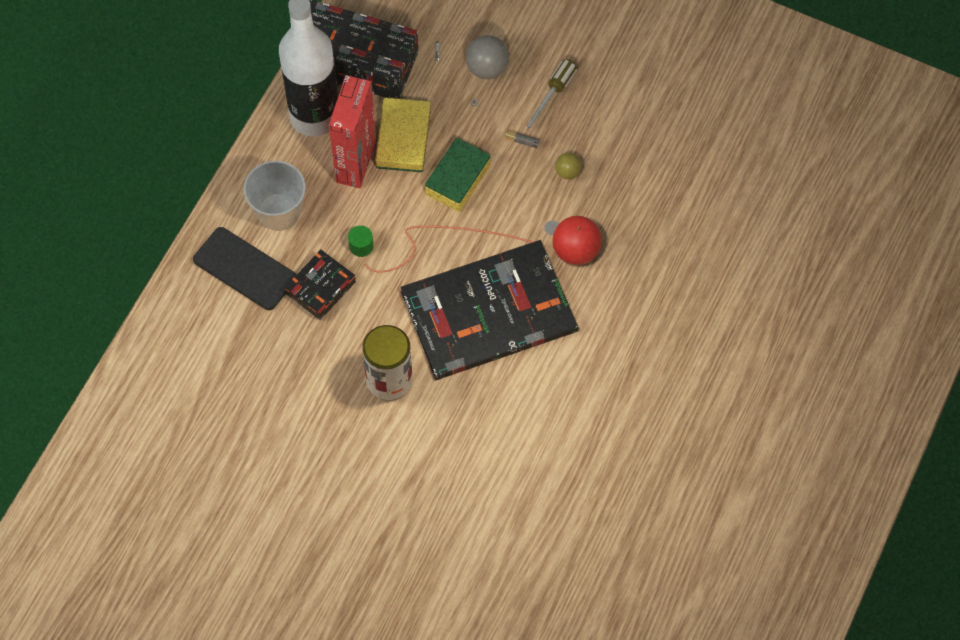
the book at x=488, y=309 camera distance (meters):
2.87
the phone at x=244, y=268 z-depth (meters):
2.90
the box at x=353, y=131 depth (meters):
2.81
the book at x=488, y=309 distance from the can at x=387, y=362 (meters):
0.22
